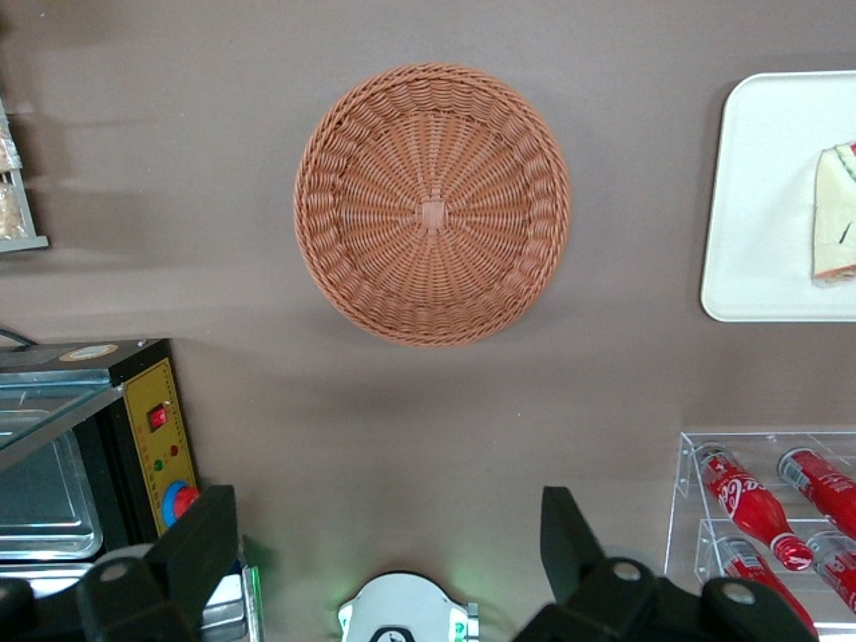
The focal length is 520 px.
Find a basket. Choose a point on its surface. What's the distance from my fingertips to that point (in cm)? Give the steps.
Where the fingertips would meet: at (393, 494), depth ~ 16.3 cm
Basket: at (432, 190), depth ~ 58.2 cm
Ahead = object depth - fingertip depth = 58.2 - 16.3 = 41.9 cm
Right of the fingertips ~ 1.3 cm
Down from the fingertips ~ -20.7 cm
Total distance = sqrt(ahead**2 + right**2 + down**2) = sqrt(41.9**2 + 1.3**2 + (-20.7)**2) = 46.8 cm
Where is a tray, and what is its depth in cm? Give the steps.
Pixel: (783, 117)
Edge pixels: (778, 74), (778, 321)
Apparent size = 321 - 74 = 247 px
Physical size ~ 26.9 cm
Depth = focal length * physical size / apparent size = 520 * 26.9 / 247 = 56.6 cm
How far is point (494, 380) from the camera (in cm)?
65.4
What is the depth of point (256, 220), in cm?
61.8
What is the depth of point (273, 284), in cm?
63.9
